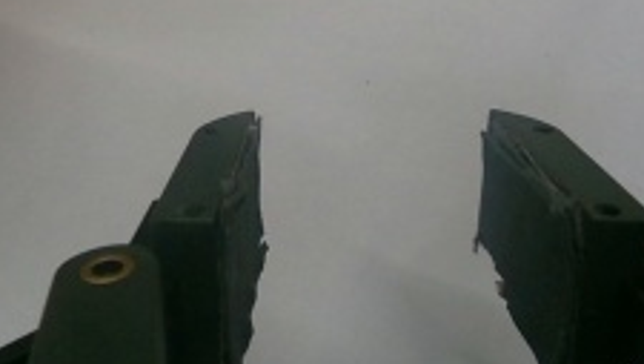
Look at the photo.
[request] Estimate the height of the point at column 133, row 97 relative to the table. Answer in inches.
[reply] 0.0
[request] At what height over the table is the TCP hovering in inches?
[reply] 1.5
